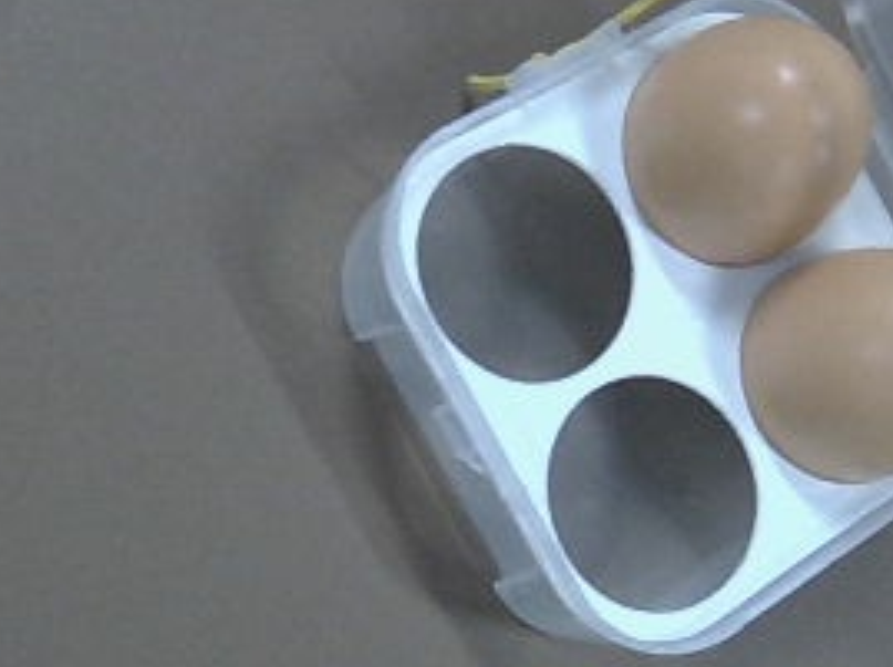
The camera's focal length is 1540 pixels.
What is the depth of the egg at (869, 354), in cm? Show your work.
Physical size ≈ 4.1 cm
Opposite edges: (869, 250), (869, 479)
Size in the image = 479 - 250 = 229 px
Distance = focal length * physical size / size in the image = 1540 * 4.1 / 229 = 27.6 cm
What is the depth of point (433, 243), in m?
0.297
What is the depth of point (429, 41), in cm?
30.4
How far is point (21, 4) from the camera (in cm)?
27.9
